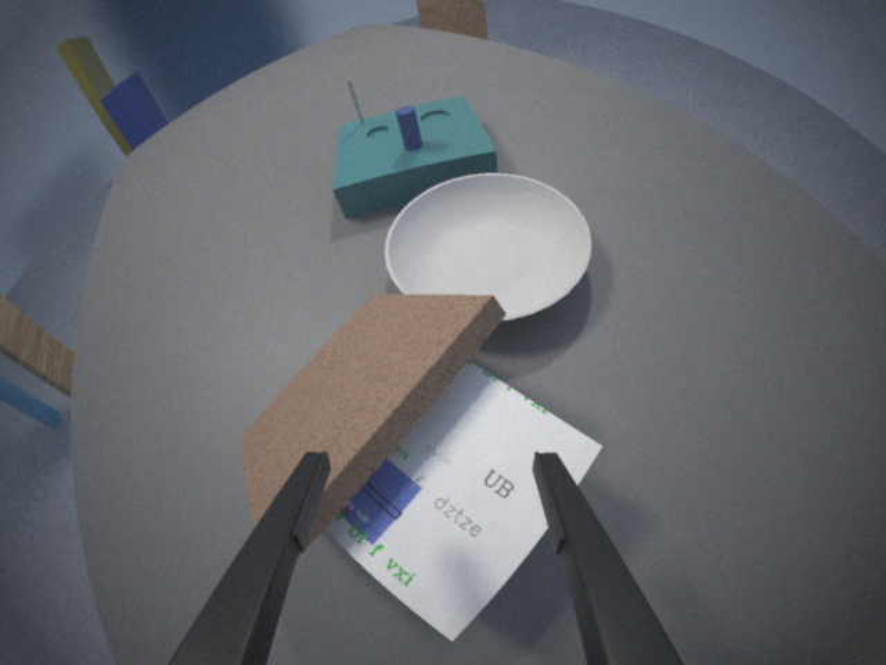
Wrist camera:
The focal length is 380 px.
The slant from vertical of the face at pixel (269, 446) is 54 degrees.
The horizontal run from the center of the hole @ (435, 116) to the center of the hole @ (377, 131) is 7.1 cm.
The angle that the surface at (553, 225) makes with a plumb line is 54 degrees.
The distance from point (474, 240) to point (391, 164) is 12.2 cm.
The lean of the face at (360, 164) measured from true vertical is 90 degrees.
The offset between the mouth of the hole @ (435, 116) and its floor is 0.5 cm.
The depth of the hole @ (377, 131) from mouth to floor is 0.5 cm.
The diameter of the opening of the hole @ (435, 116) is 3.5 cm.
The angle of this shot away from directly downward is 32 degrees.
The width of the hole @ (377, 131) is 2.8 cm.
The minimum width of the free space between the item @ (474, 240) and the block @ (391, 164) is 1.9 cm.
